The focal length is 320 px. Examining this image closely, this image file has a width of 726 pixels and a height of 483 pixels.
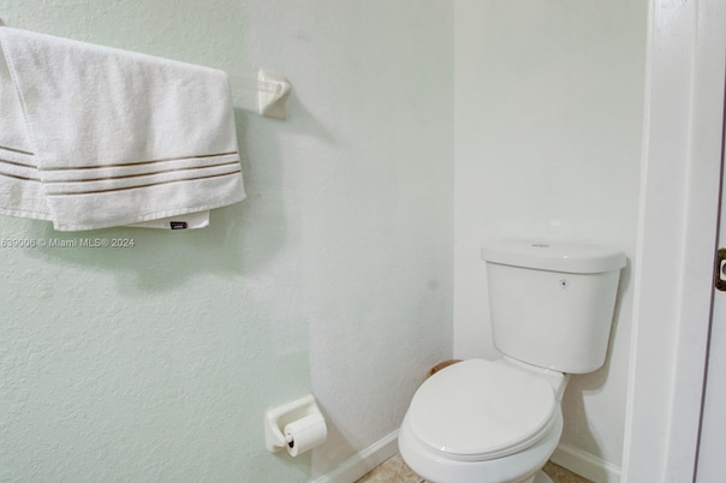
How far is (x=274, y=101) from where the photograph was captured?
2.72 ft

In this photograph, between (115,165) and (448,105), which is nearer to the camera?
(115,165)

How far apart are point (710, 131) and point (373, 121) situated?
0.86 meters

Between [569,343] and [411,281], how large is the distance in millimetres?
531

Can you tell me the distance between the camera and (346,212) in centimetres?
103

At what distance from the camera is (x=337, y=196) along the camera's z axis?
1.01 meters

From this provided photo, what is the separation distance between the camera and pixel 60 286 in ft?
2.11

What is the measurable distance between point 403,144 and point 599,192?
65 cm

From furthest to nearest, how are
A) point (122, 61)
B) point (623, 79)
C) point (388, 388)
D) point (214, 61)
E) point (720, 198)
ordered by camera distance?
point (388, 388), point (623, 79), point (214, 61), point (122, 61), point (720, 198)

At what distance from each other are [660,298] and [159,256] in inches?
35.5

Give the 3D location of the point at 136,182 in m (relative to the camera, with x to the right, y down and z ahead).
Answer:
(-0.46, -0.12, 0.65)

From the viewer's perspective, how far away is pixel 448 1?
4.18ft

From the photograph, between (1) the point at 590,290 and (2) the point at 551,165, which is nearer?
(1) the point at 590,290

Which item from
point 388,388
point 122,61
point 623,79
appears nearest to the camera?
point 122,61

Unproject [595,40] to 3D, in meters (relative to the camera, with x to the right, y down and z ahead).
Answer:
(0.71, -0.62, 0.98)

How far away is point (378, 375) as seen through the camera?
115 centimetres

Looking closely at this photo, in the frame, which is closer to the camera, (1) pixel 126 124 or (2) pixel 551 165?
(1) pixel 126 124

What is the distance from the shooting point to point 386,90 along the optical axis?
3.64ft

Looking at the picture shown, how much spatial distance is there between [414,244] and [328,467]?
81 centimetres

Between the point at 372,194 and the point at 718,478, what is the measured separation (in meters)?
0.93

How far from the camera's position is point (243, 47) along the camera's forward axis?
0.83 m

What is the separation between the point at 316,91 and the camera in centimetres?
95

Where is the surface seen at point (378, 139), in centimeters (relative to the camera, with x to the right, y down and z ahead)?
(5, -35, 110)
